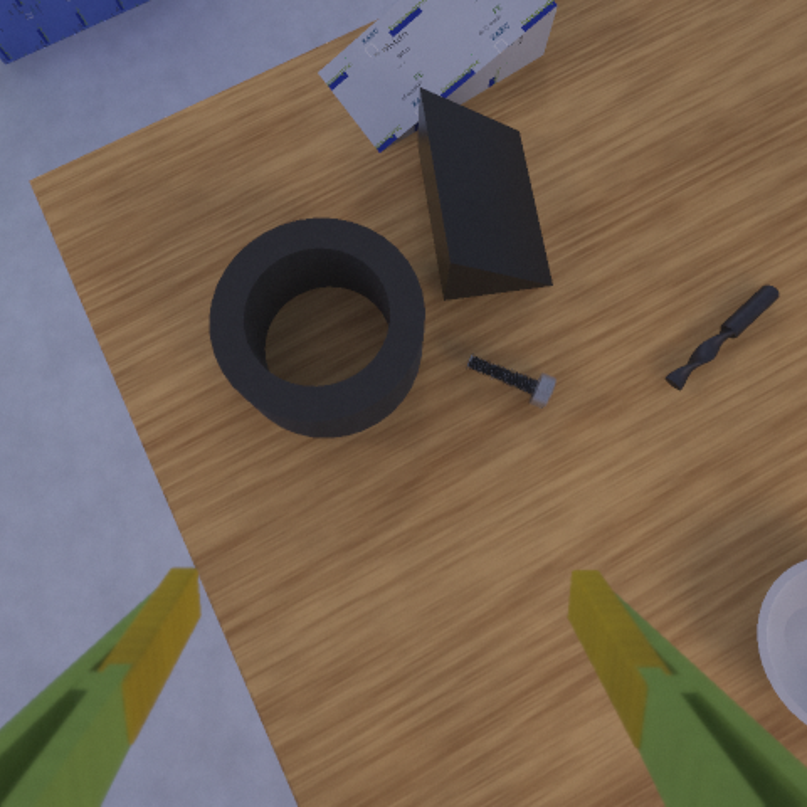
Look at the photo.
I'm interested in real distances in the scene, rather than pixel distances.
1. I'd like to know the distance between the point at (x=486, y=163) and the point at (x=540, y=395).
14cm
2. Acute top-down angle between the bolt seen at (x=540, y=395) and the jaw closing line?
24 deg
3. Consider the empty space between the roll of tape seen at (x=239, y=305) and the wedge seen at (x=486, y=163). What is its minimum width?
2cm
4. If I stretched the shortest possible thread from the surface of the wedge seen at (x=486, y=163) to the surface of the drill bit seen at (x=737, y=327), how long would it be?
8cm
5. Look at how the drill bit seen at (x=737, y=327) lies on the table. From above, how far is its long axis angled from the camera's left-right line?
42 deg
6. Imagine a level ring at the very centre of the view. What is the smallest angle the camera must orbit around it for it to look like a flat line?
77 deg
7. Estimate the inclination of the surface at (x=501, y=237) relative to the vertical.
54 deg
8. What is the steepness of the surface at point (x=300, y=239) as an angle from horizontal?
0 deg
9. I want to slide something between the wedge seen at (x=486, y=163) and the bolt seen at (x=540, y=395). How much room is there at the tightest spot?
4cm
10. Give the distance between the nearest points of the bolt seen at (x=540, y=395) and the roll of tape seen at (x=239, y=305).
3cm
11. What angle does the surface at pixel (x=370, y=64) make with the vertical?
74 deg
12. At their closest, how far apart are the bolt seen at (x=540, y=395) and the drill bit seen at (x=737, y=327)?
6cm
